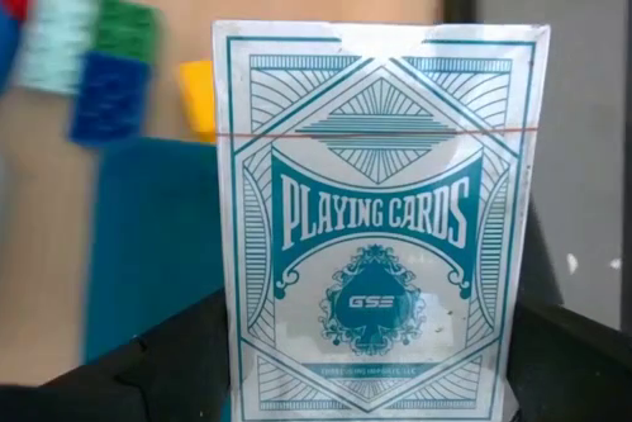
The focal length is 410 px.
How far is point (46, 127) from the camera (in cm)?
22.4
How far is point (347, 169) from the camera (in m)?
0.085
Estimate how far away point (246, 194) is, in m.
0.085
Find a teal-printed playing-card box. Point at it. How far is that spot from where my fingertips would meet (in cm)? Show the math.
Where the fingertips would meet: pixel (363, 300), depth ≈ 10.9 cm
Teal-printed playing-card box: pixel (379, 228), depth ≈ 8.7 cm
Forward = object depth - fingertip depth = 8.7 - 10.9 = -2.2 cm
Right of the fingertips ≈ 0.1 cm
Down from the fingertips ≈ -1.9 cm
Straight-line distance = sqrt(forward^2 + right^2 + down^2) = sqrt((-2.2)^2 + 0.1^2 + (-1.9)^2) = 2.9 cm
